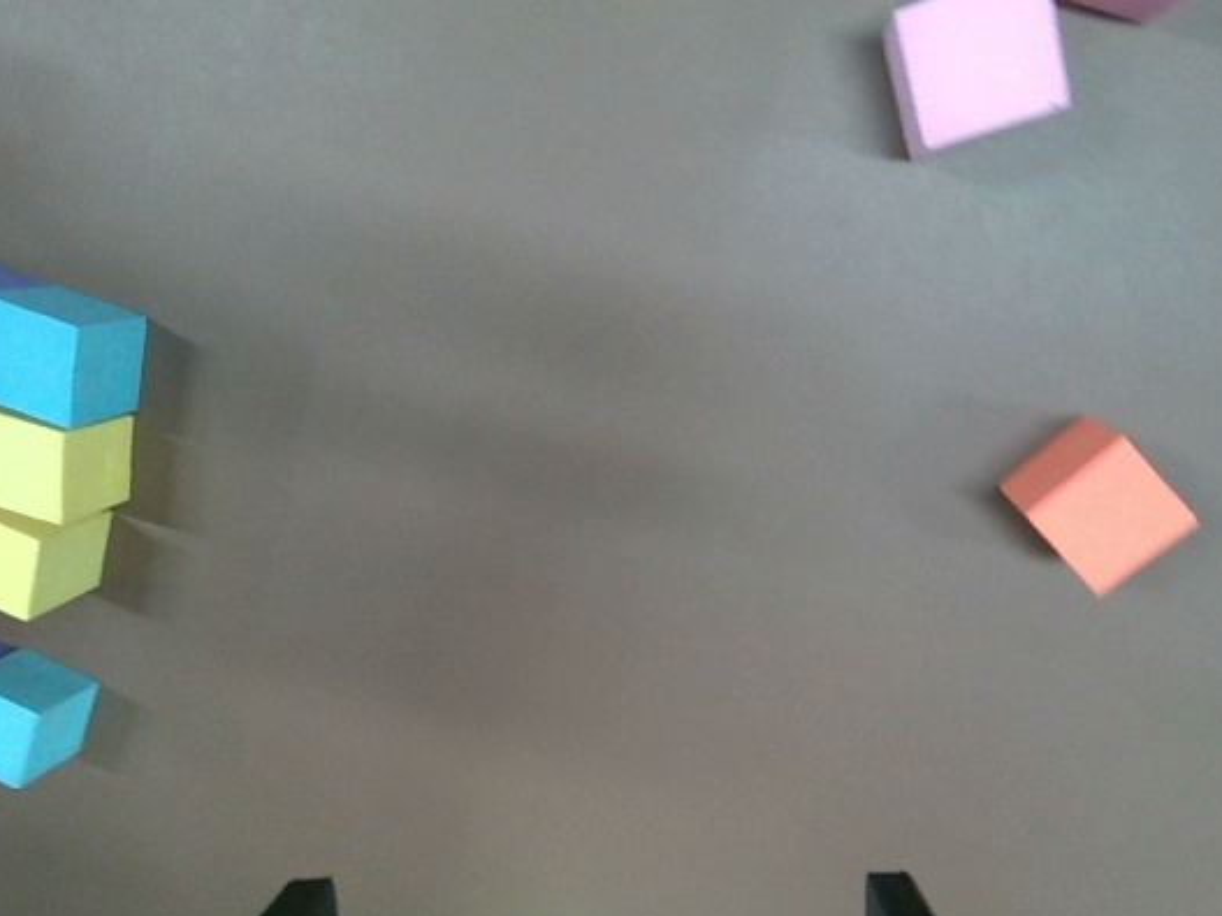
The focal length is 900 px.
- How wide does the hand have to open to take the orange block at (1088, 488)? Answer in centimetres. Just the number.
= 5.8
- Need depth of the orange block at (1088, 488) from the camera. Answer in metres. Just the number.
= 0.439
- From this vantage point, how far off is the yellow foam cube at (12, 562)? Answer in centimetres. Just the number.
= 54.0
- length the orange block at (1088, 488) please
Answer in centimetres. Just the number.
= 8.2
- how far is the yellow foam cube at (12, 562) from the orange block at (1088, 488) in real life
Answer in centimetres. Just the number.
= 61.4
